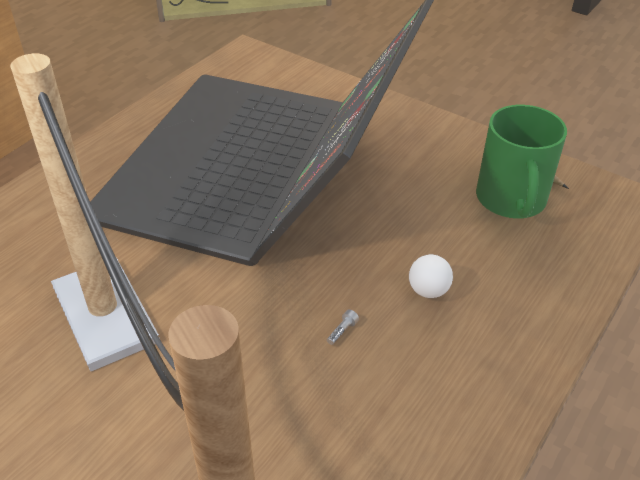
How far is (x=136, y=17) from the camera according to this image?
2498 millimetres

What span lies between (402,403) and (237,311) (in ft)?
0.609

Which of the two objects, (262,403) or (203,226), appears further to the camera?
(203,226)

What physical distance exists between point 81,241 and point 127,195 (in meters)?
0.206

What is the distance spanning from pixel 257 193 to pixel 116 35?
5.853 ft

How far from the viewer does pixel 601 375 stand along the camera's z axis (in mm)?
1461

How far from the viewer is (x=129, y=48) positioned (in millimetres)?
2351

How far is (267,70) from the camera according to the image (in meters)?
1.050

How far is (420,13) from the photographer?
80.9cm

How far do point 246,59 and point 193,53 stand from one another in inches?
52.50

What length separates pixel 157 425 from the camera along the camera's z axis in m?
0.638

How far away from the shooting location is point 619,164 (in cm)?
194.2

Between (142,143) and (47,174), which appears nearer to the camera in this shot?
(47,174)

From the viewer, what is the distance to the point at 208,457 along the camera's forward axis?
1.199ft

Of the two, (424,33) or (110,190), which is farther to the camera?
(424,33)

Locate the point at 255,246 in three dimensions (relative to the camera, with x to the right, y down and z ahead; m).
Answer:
(-0.067, 0.007, 0.778)

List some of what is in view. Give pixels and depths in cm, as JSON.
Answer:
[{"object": "bolt", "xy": [346, 322], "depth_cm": 70.6}, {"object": "laptop", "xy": [242, 160], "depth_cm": 88.1}]

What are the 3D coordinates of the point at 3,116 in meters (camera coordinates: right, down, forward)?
(-0.804, -0.314, 1.894)
